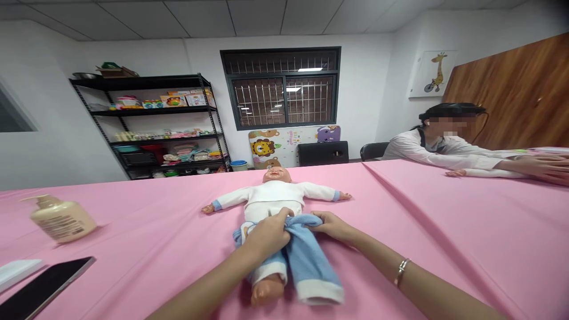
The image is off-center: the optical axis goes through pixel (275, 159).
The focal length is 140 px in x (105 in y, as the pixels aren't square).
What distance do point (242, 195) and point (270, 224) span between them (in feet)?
0.764

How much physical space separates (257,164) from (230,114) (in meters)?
1.119

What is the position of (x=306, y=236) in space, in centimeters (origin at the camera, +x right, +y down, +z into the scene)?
(5.9, 19.2, 26.6)

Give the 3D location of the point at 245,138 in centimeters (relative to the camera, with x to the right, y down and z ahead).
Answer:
(-47.7, -44.7, 226.3)

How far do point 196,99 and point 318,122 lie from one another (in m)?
1.937

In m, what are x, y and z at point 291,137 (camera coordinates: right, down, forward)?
(0.273, -0.492, 2.366)

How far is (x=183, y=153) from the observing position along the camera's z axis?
2316mm

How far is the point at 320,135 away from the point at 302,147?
1.404 feet

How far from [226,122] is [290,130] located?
1005 mm

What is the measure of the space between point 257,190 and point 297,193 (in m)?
0.134

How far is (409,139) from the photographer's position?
928 mm

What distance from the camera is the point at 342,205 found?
46.2 centimetres

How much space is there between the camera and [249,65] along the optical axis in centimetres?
208.1

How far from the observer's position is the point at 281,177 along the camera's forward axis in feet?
1.723

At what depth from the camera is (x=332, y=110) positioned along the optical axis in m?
2.382

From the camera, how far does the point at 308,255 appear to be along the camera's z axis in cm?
23.8

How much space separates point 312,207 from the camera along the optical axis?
1.499 ft

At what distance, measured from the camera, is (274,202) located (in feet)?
1.292
